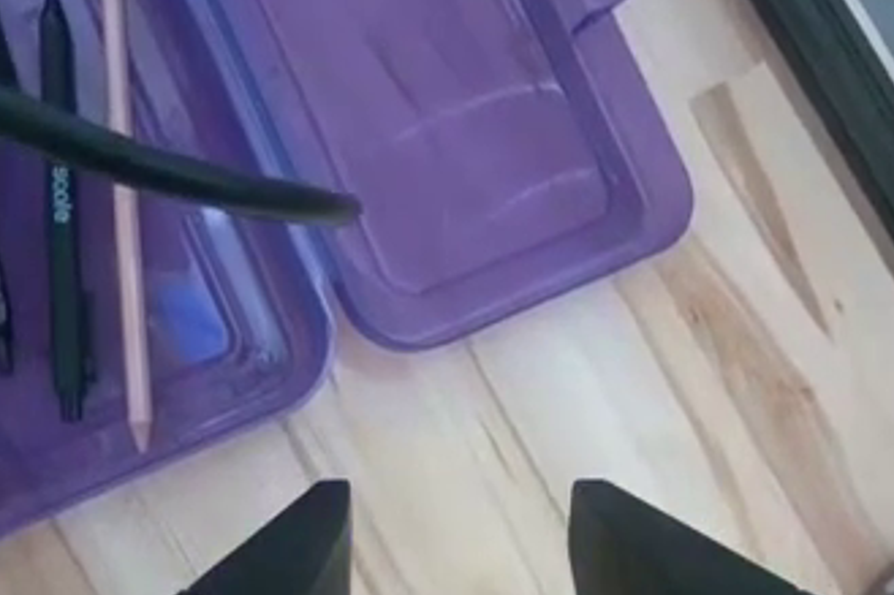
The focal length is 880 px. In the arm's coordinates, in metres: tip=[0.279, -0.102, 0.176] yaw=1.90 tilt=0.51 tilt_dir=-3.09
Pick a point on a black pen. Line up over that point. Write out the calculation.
Black pen: at (69, 302)
Going straight down, the gripper lands at: (322, 490)
Error right in the image ≈ -0.082 m
Error up in the image ≈ 0.060 m
Image right, in the arm's axes = (cos(yaw), sin(yaw)) = (cos(1.90), sin(1.90)) = (-0.323, 0.946)
Image up, in the arm's axes = (-sin(yaw), cos(yaw)) = (-0.946, -0.323)
Move = error right · image right + error up · image up = -0.082 · (-0.323, 0.946) + 0.060 · (-0.946, -0.323) = (-0.030, -0.097) m
Goal = tip + move = (0.279, -0.102) + (-0.030, -0.097) = (0.249, -0.199) m
Length of the move = √((-0.030)² + (-0.097)²) = 0.102 m
Lined up before the move (within 0.02 m)? 0.102 ≥ 0.02, so no
